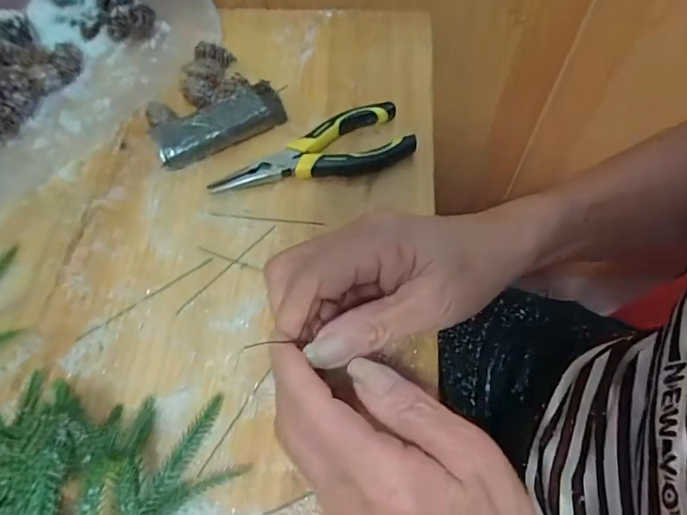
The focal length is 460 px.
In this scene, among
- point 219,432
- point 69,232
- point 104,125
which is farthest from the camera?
point 104,125

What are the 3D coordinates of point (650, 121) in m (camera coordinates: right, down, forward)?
(0.420, -0.186, 0.611)

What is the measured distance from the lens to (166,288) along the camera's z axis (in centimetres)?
32.1

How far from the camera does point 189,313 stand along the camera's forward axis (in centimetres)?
31.0

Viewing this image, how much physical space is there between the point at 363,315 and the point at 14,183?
0.33 metres

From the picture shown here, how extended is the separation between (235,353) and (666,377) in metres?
0.25

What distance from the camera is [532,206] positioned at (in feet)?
0.82

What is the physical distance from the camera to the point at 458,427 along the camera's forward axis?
0.19 metres

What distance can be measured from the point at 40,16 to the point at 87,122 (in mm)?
141

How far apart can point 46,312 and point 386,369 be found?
24.9 centimetres

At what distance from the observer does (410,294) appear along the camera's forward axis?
0.20 m

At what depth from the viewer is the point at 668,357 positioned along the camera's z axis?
255mm

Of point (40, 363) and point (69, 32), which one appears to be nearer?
point (40, 363)

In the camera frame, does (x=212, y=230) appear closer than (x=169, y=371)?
No

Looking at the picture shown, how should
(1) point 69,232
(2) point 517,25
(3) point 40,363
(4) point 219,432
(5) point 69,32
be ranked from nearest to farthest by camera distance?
(4) point 219,432 < (3) point 40,363 < (1) point 69,232 < (5) point 69,32 < (2) point 517,25

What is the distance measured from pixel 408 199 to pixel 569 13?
350 millimetres

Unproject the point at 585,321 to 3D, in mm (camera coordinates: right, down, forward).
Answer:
(242, 64, 451)

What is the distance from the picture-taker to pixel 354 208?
0.34 m

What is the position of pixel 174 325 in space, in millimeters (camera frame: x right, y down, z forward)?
(-112, 45, 307)

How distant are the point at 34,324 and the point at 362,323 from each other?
24.3 cm

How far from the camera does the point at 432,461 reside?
0.17 metres

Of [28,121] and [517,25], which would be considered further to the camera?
[517,25]

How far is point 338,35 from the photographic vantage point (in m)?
0.44
